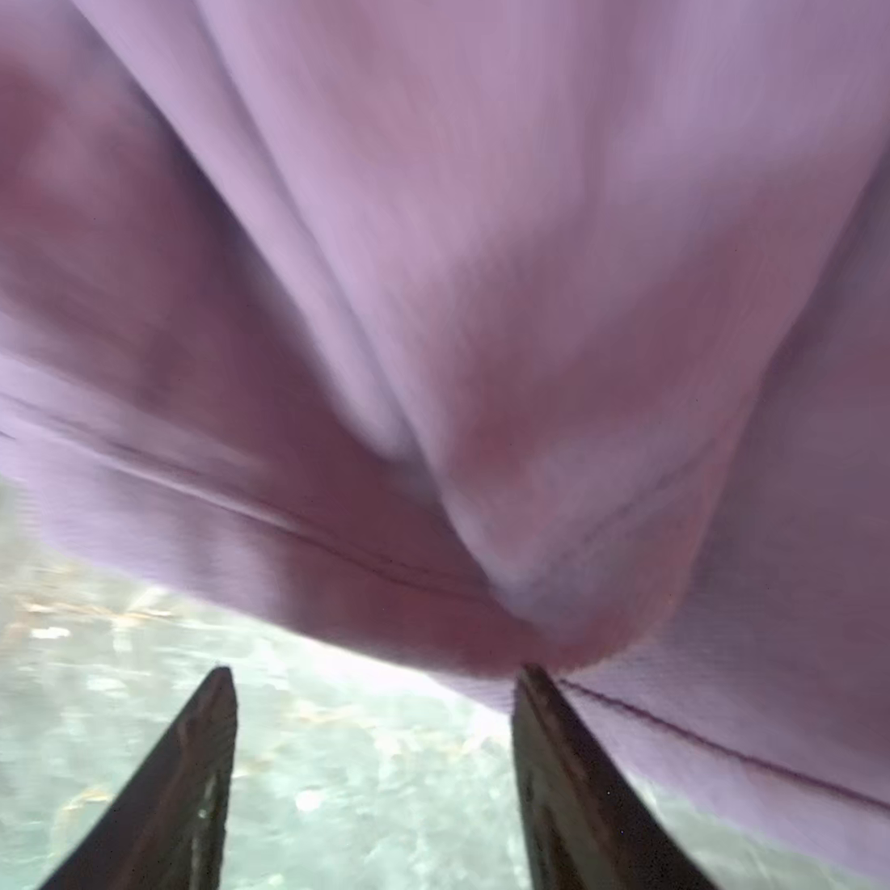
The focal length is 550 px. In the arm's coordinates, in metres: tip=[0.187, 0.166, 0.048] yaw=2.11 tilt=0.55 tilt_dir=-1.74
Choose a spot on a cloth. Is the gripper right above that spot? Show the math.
Cloth: pixel (310, 191)
Going straight down, the gripper lands at: (444, 602)
Gap right in the image ≈ -0.019 m
Gap up in the image ≈ 0.086 m
Image right, in the arm's axes = (cos(yaw), sin(yaw)) = (cos(2.11), sin(2.11)) = (-0.513, 0.858)
Image up, in the arm's axes = (-sin(yaw), cos(yaw)) = (-0.858, -0.513)
Move = gap right * image right + gap up * image up = -0.019 * (-0.513, 0.858) + 0.086 * (-0.858, -0.513) = (-0.064, -0.060) m
New position = tip + move = (0.187, 0.166) + (-0.064, -0.060) = (0.123, 0.106) m
Distance to move = sqrt((-0.064)^2 + (-0.060)^2) = 0.088 m
Lined up (within 0.02 m)? 0.088 >= 0.02, so no
